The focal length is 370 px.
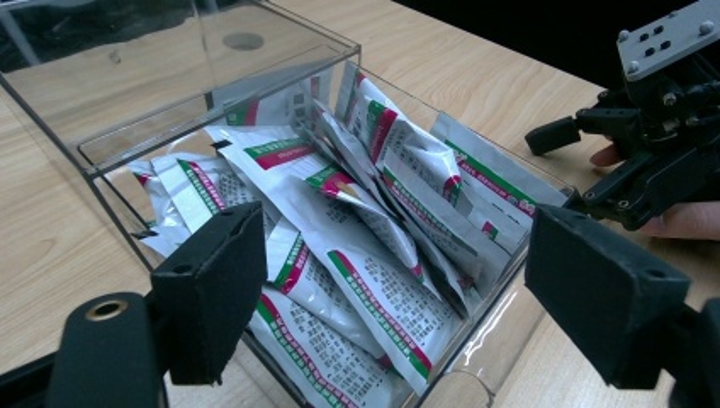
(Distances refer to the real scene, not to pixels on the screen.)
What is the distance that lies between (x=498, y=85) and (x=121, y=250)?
39.6cm

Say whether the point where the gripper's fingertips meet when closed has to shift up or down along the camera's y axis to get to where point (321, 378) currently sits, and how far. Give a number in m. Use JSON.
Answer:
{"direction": "down", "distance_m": 0.046}

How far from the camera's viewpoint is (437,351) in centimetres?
14.1

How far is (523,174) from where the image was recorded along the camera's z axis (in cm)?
16.4

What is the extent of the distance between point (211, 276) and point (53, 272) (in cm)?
22.7

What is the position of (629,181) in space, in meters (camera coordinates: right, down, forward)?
(0.170, -0.015, 0.231)

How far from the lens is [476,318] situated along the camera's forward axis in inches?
4.87

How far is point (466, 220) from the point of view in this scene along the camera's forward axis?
14.3 centimetres

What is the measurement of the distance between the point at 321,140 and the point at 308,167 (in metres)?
0.017

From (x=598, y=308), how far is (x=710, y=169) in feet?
0.719

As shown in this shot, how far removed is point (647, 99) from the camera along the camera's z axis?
8.57 inches

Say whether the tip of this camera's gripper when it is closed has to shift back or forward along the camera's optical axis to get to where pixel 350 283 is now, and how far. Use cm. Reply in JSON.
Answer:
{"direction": "forward", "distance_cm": 2.7}

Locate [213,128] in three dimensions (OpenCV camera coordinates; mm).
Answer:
(-75, -39, 186)

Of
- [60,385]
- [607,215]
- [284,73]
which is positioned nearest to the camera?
[60,385]

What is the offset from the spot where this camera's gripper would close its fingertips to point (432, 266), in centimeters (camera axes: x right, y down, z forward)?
(2.4, 2.1, 5.7)

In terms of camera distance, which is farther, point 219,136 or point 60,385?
point 219,136

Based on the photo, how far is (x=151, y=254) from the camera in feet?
0.554

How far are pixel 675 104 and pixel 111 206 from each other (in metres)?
0.294

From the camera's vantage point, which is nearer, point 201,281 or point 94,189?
point 201,281

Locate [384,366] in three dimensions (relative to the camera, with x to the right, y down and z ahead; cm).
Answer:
(0.9, 6.1, 14.0)

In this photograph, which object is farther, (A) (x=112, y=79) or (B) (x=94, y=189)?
(A) (x=112, y=79)

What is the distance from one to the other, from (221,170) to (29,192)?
0.198 meters

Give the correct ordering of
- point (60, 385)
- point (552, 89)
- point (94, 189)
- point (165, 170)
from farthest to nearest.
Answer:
point (552, 89) > point (165, 170) > point (94, 189) > point (60, 385)

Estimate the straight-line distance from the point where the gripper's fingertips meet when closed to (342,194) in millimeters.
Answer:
38

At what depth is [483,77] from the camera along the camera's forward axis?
1.399 ft

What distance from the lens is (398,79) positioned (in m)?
0.411

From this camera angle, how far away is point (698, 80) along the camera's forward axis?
0.670ft
